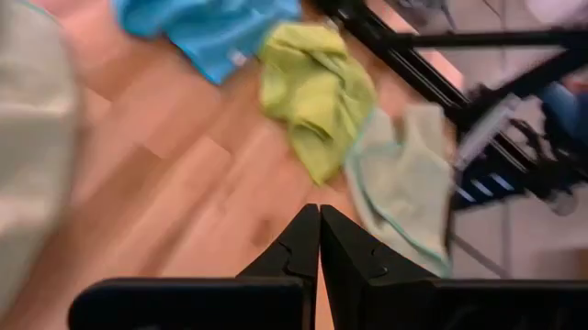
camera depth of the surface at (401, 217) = 37.5 cm
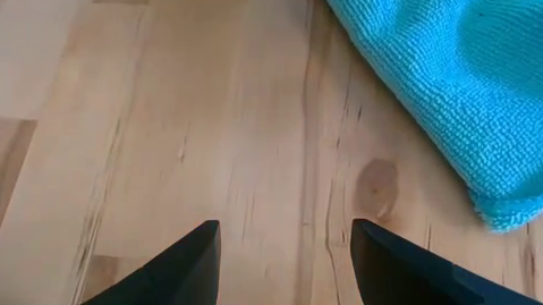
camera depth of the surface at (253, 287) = 13.6 cm
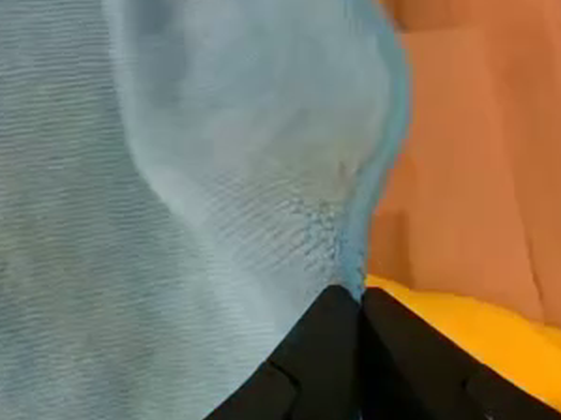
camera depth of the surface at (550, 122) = 24.9 cm
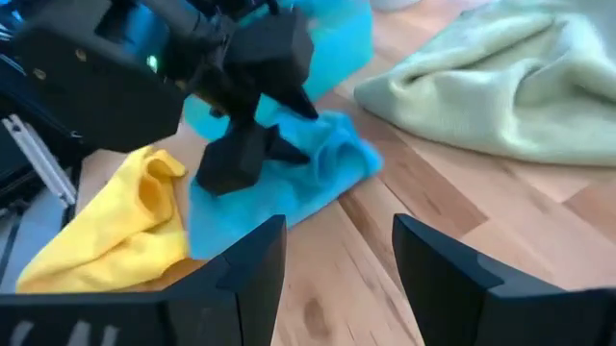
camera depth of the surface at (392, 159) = 30.3 cm
